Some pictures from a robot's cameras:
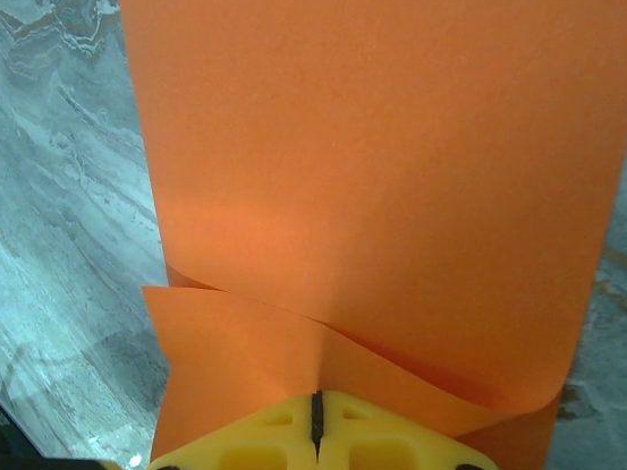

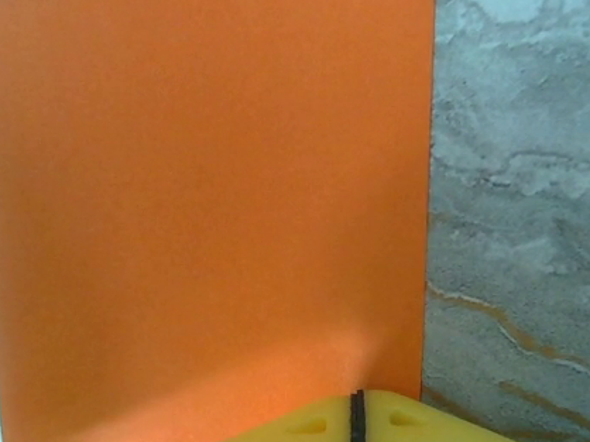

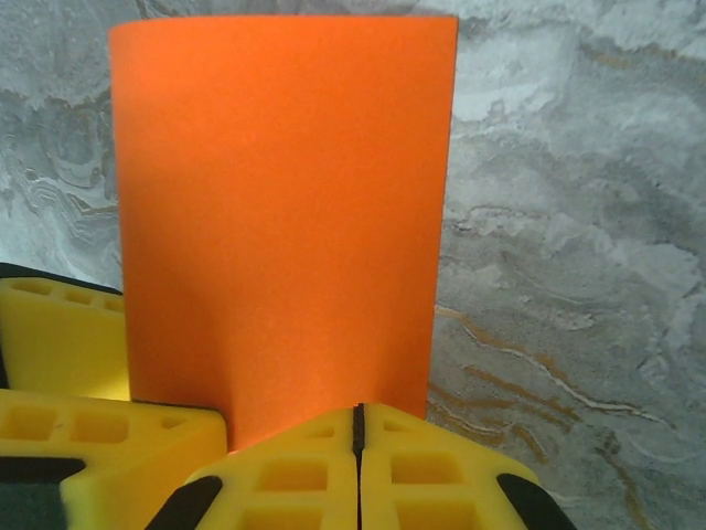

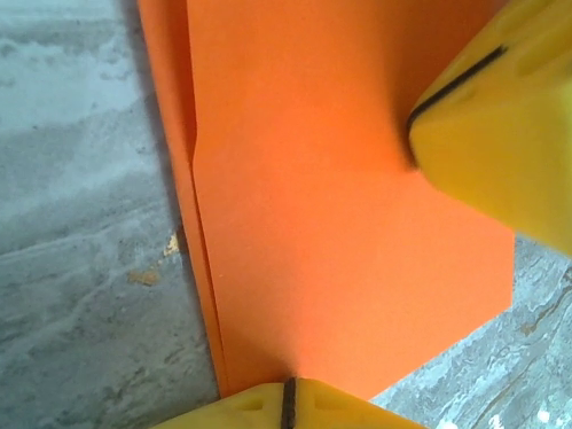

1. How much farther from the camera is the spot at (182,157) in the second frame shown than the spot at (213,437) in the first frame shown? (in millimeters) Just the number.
31
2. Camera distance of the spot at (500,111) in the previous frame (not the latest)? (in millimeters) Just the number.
81
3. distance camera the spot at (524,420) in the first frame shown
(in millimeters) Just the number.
65
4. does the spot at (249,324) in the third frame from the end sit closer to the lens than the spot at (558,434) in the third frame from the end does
no
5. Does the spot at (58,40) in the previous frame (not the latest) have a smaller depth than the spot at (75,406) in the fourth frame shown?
no
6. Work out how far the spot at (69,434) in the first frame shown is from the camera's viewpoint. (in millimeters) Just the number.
253
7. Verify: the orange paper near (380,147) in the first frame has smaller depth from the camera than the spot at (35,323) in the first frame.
yes
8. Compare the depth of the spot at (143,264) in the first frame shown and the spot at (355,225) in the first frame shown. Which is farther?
spot at (143,264) in the first frame shown
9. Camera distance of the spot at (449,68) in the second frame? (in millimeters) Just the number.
74
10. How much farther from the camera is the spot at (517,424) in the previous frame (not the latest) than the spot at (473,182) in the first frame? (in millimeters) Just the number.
26
